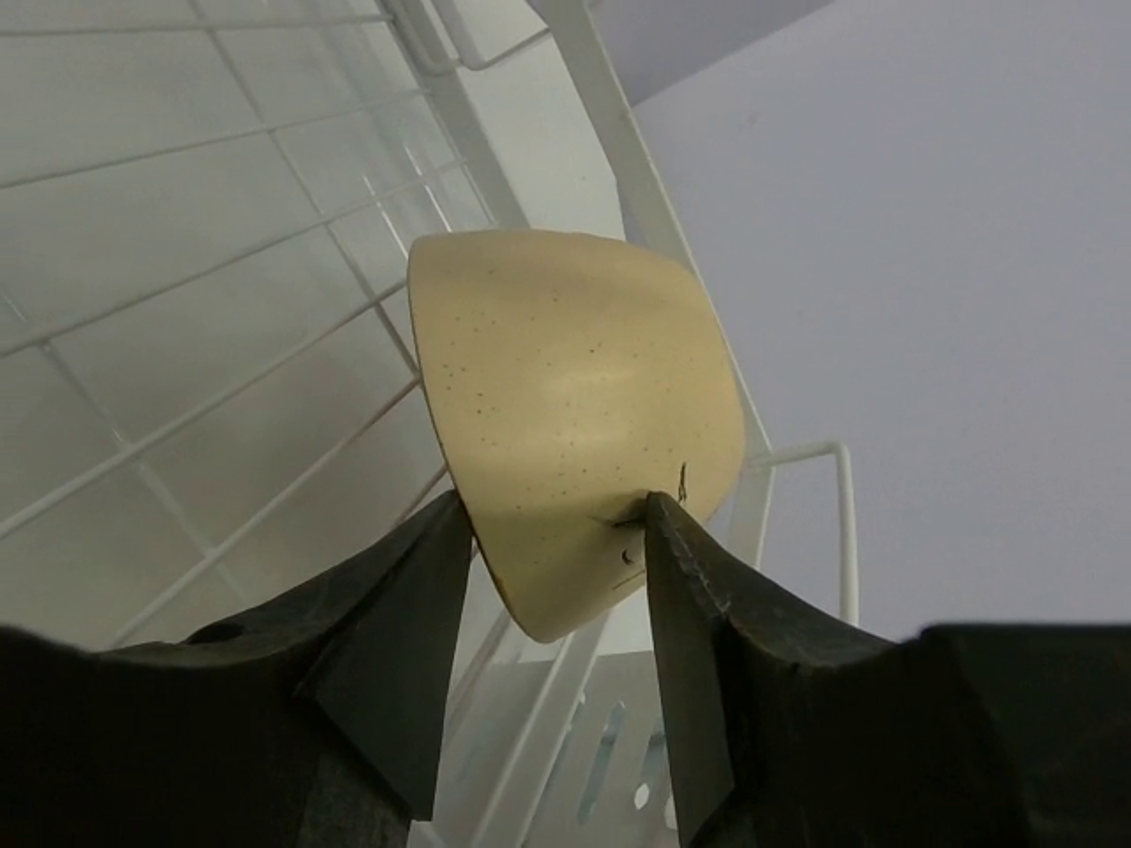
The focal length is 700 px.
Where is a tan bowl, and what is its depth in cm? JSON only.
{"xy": [575, 361], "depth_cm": 14.1}
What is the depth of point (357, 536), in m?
0.221
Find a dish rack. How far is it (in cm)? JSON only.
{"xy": [225, 172], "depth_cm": 21.0}
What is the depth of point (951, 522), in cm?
41.7
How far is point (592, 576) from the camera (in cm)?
14.5
